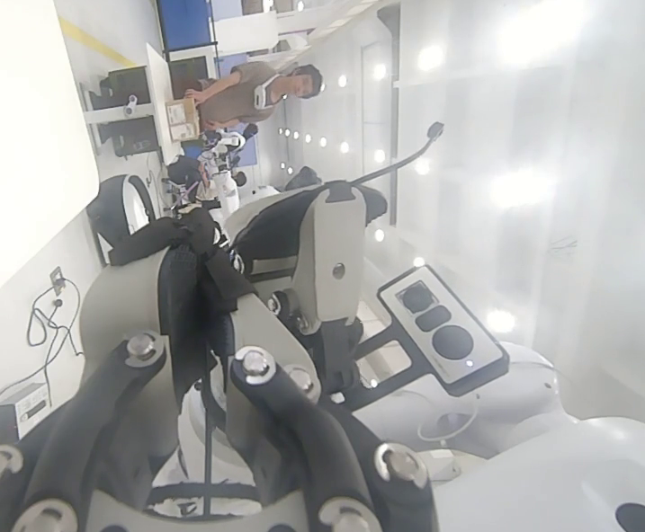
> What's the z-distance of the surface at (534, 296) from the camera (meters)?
4.85
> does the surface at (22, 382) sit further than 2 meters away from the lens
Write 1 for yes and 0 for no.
0
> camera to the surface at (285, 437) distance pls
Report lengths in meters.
0.08
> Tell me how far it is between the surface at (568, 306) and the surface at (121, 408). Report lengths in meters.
5.05
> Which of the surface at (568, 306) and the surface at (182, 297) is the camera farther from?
surface at (568, 306)
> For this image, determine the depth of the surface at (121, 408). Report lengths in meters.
0.07
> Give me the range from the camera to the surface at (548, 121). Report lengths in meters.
4.52
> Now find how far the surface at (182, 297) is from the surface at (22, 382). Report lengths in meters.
1.62
